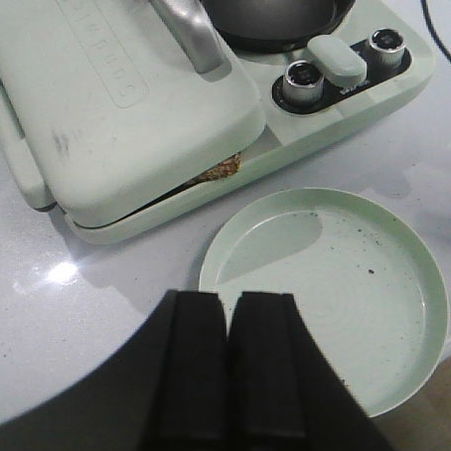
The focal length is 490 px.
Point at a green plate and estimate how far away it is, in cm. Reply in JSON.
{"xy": [365, 282], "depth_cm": 38.5}
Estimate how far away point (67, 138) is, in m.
0.345
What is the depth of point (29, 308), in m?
0.387
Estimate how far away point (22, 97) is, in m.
0.370
